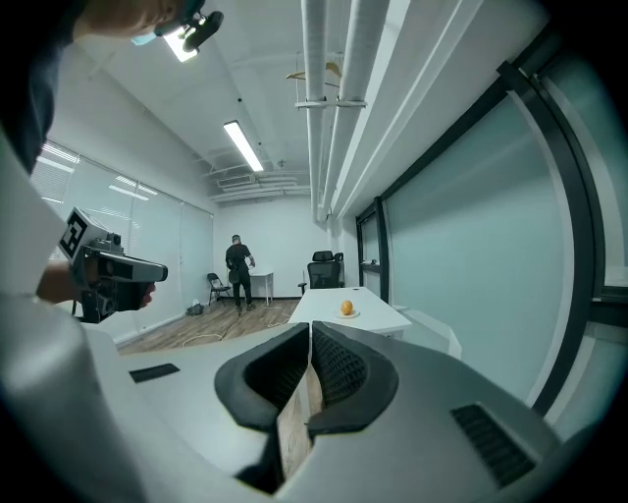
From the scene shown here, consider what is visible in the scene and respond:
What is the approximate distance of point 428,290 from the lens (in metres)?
1.003

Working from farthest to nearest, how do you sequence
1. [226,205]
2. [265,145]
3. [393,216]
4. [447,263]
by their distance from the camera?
1. [226,205]
2. [265,145]
3. [393,216]
4. [447,263]

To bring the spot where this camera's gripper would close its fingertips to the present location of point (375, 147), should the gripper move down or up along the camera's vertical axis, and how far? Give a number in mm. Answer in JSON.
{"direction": "up", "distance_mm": 924}

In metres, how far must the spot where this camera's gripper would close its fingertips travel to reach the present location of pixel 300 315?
0.791

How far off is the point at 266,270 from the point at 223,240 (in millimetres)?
1460

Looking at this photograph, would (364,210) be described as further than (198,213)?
No

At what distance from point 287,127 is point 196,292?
12.655 ft

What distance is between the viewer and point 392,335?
62.6 cm

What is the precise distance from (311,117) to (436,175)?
95.5cm

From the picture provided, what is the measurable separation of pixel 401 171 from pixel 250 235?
3.577 meters

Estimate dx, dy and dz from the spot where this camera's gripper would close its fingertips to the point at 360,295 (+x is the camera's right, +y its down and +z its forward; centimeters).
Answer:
(39.9, 33.0, 107.0)

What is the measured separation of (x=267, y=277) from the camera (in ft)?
11.762

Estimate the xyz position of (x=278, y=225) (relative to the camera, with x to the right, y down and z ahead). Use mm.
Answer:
(-915, -616, 3748)

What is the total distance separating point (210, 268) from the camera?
3370 mm

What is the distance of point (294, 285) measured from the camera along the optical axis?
3.707 m

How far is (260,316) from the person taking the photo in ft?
8.535

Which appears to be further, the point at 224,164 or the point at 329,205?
the point at 224,164

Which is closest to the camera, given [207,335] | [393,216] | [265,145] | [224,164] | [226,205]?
[393,216]

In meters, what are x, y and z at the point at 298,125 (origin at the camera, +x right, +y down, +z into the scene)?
(-0.255, -2.142, 2.118)

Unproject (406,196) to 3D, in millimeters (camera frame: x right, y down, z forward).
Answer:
(883, -496, 1231)

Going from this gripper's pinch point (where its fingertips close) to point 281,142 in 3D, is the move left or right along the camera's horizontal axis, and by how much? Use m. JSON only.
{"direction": "left", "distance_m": 0.630}

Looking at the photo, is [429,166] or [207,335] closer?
[429,166]

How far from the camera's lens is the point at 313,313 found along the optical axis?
84.4 cm

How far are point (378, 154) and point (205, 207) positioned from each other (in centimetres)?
391.6

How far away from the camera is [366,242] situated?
244.7 centimetres

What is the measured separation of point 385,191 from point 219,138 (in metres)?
3.047

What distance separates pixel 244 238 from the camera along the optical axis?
145.68 inches
